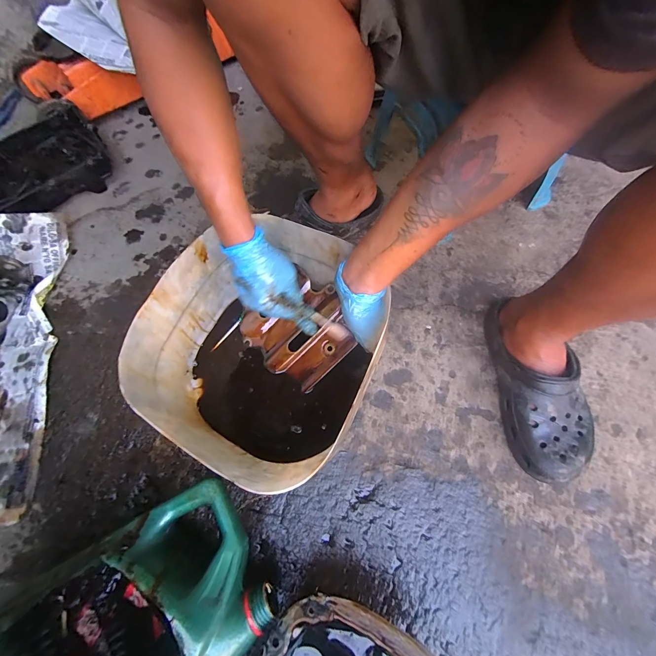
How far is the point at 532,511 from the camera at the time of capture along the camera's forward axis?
1.386 feet

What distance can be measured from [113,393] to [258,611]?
38.4 centimetres

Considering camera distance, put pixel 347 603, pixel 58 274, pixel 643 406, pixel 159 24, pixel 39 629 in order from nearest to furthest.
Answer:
1. pixel 159 24
2. pixel 347 603
3. pixel 39 629
4. pixel 643 406
5. pixel 58 274

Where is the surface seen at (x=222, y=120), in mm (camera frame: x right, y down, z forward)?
(-112, -220, 330)

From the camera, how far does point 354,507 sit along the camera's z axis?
0.439 metres

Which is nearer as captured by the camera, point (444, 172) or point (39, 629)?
point (444, 172)

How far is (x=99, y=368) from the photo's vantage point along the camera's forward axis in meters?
0.521

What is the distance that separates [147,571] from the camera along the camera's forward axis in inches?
12.79

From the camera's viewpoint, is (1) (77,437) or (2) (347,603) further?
(1) (77,437)

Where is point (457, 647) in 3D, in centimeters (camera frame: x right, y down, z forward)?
(15.8, 39.0, 37.9)

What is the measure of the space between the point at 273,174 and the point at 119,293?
15.96 inches

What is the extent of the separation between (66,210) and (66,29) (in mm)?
385

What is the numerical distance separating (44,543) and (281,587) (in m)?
0.353

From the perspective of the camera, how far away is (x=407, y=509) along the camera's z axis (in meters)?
0.434

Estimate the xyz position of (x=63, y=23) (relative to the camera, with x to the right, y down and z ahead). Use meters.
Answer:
(-0.550, -0.634, 0.647)

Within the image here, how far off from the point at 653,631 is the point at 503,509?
0.197 m

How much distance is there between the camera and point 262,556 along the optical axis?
1.389ft

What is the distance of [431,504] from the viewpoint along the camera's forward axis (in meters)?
0.434

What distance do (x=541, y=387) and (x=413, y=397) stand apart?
169mm

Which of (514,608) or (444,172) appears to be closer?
(444,172)

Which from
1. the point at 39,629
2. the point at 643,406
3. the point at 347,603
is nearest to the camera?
the point at 347,603

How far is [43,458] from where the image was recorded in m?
0.486

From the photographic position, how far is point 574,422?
41.5 centimetres
